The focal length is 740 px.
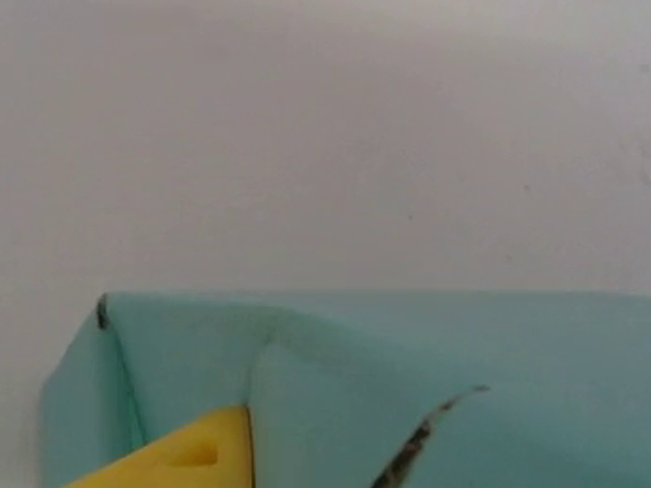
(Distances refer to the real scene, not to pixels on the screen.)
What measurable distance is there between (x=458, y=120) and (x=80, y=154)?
13.1cm

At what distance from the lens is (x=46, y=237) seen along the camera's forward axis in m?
0.17

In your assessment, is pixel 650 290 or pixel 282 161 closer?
pixel 282 161

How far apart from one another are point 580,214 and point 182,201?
5.86 inches

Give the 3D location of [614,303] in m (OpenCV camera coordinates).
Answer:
(0.097, 0.020, 0.264)

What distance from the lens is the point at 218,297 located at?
7.28 inches

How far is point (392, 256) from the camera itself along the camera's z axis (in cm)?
22.3

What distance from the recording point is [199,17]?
21.3cm

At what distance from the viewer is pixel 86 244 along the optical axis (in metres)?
0.18

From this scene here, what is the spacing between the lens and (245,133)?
0.686 feet

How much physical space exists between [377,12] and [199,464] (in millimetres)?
202

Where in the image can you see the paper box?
(559, 434)

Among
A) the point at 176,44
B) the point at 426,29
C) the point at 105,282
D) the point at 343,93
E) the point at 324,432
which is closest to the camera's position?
the point at 324,432

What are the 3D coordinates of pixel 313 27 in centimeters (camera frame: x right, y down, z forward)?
(-0.4, -7.0, 23.5)

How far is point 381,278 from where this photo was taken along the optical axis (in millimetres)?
218

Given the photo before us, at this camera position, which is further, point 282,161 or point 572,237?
point 572,237

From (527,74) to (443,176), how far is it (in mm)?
67

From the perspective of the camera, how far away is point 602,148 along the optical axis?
0.29 metres
